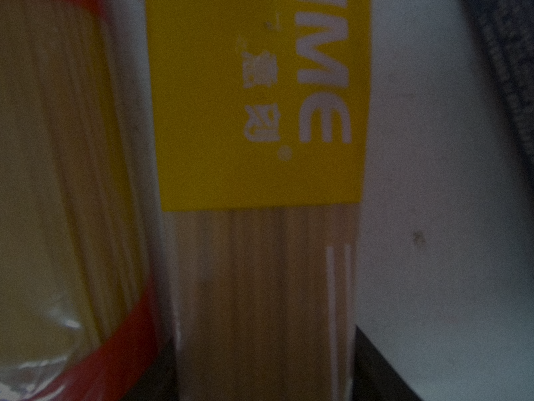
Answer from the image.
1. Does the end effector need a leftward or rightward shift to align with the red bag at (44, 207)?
left
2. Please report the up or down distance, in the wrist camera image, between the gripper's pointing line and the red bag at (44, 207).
up: 5.4 centimeters
